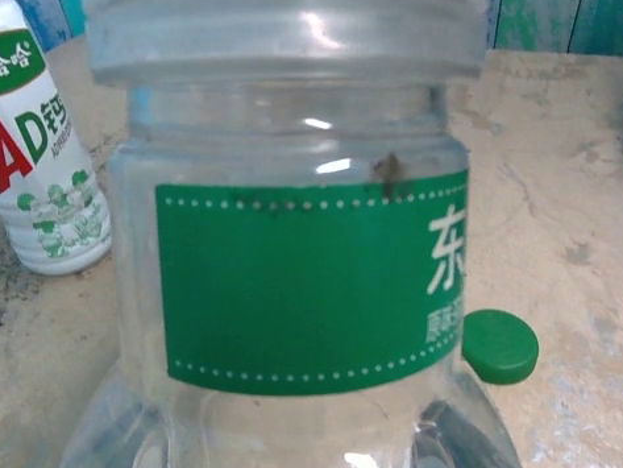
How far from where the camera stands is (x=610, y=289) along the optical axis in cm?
29.1

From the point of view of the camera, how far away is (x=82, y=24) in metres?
0.748

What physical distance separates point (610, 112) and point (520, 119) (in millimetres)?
75

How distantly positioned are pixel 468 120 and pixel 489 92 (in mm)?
63

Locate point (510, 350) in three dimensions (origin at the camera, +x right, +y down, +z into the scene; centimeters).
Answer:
(9.5, 5.6, 24.9)

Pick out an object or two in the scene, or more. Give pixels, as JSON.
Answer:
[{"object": "tiny bottle", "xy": [298, 326]}]

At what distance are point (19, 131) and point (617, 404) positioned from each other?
1.053ft

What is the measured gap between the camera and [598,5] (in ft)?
1.869

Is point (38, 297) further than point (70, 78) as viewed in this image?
No

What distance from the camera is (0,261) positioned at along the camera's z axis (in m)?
0.341

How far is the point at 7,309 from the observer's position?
30.5 centimetres

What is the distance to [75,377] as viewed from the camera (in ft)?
0.862

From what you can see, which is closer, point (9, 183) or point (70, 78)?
point (9, 183)

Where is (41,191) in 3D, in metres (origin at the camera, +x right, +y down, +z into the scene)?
(-0.153, -0.024, 0.284)

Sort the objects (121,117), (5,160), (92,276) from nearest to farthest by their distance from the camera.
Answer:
(5,160) → (92,276) → (121,117)

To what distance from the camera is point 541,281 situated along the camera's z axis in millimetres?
299

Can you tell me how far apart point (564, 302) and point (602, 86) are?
0.298 metres

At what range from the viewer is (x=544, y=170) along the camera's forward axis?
1.268 ft
